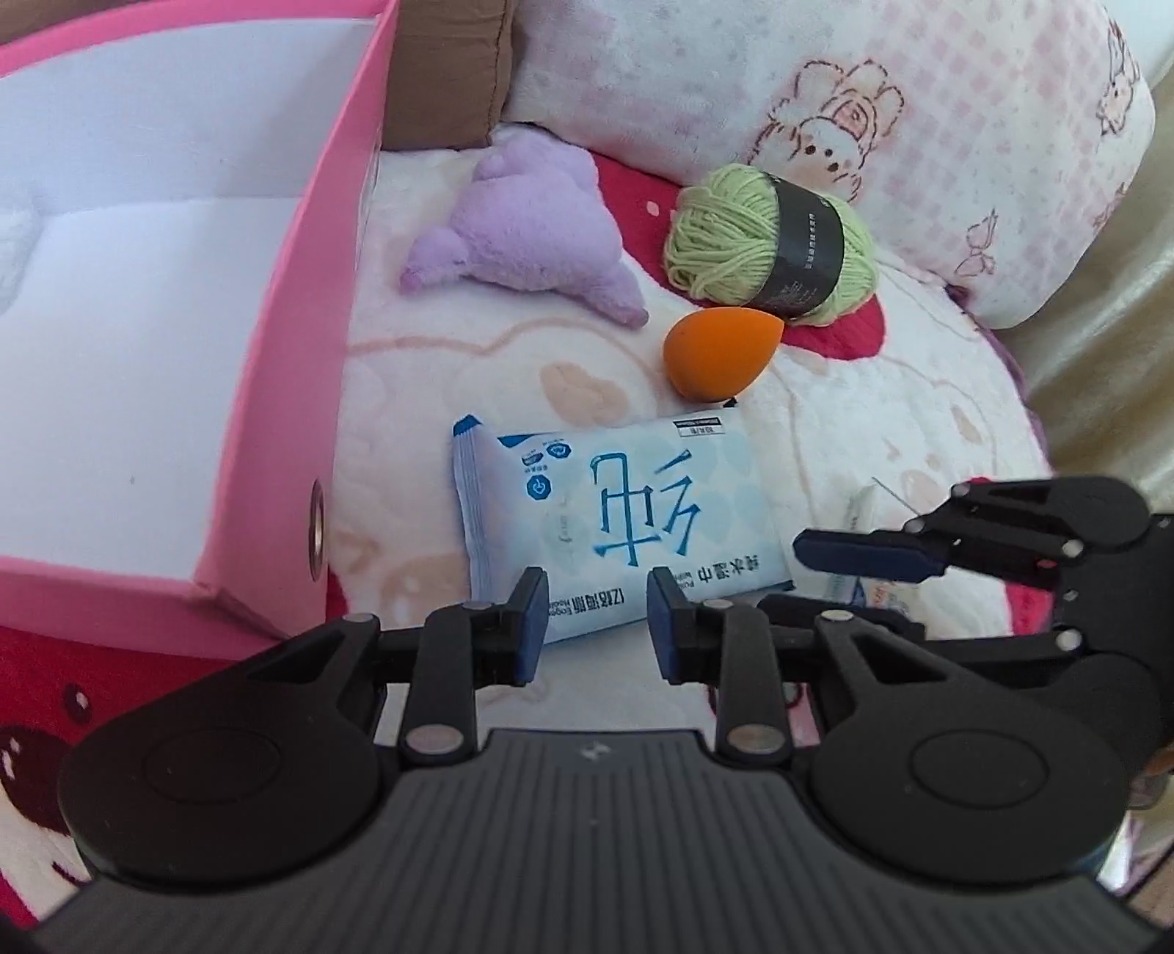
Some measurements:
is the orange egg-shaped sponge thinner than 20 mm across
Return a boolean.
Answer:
False
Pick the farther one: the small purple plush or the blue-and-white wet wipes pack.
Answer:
small purple plush
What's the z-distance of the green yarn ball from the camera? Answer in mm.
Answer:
243
